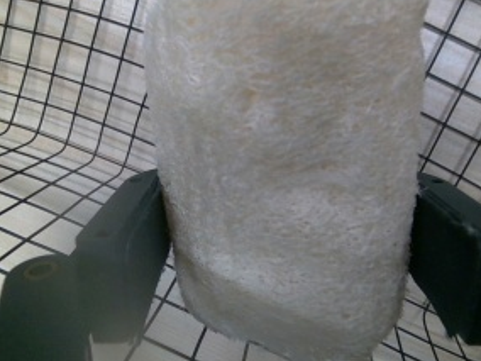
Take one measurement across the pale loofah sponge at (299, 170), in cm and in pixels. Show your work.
Real size ≈ 5.3 cm
Edge pixels: (160, 170), (415, 170)
Apparent size = 415 − 160 = 255 px
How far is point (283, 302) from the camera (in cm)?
7.8
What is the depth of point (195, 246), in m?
0.08
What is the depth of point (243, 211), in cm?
7.2
